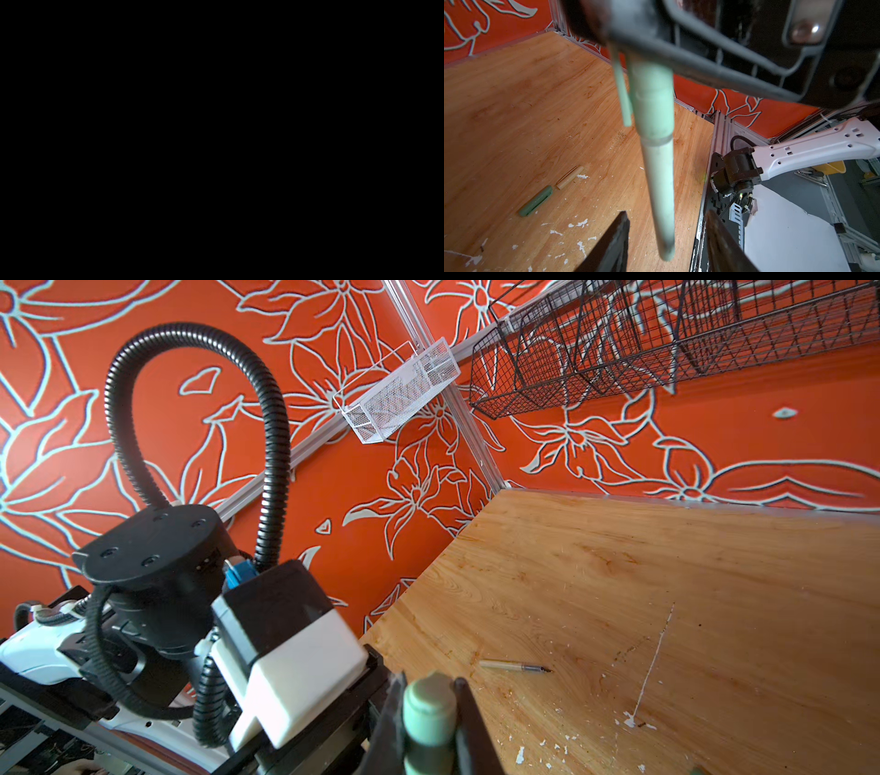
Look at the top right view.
With 0.1 meters more along my pointing direction, would I still be short of the tan pen cap at pixel [570, 177]?
yes
Would the hand remain short of the green pen cap at pixel [536, 204] following a 0.3 meters forward move along its axis?
no
For alignment with the tan pen cap at pixel [570, 177], what lateral step should the arm take?
0.202 meters to the left
